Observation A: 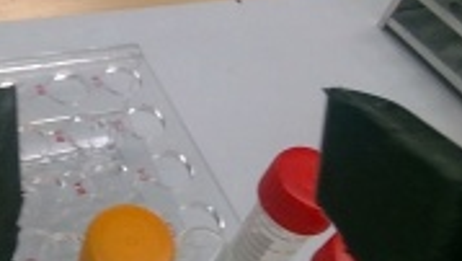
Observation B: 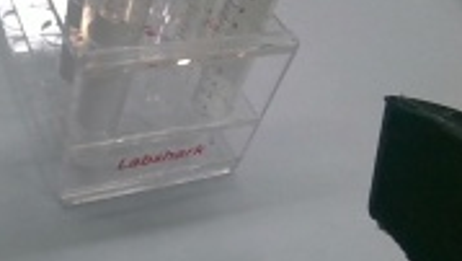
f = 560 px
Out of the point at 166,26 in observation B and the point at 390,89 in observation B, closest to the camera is the point at 166,26 in observation B.
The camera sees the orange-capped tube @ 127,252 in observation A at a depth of 12 centimetres.
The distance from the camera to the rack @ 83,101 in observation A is 22 centimetres.
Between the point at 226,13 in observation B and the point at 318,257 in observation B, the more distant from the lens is the point at 318,257 in observation B.
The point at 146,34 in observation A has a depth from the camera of 37 centimetres.
